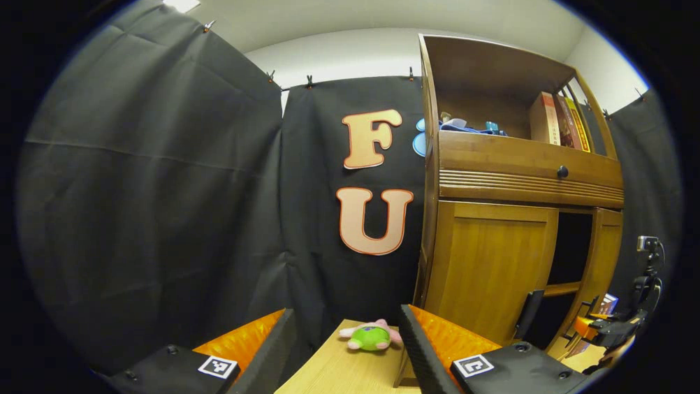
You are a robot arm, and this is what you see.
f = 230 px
### the camera and the spot at pixel (364,320) less than 26 inches apart?
A) No B) Yes
A)

### I'd like to know which is nearer the camera: the spot at pixel (223,83) or the white wall located at (346,55).
A) the white wall located at (346,55) B) the spot at pixel (223,83)
B)

### What's the z-distance of the spot at pixel (181,318) from the camera?
A) 10.1 inches B) 18.1 inches C) 32.4 inches D) 5.6 inches
B)

### For this image, determine the depth of the spot at pixel (318,135).
A) 44.8 inches B) 75.5 inches C) 127.4 inches
A)

### what is distance between the spot at pixel (404,52) and the white wall located at (346,55)
A) 28.3 inches B) 15.1 inches C) 8.1 inches
B)

### Can you tell how far the spot at pixel (351,362) is from the camera?
A) 22.9 inches B) 36.4 inches
A)

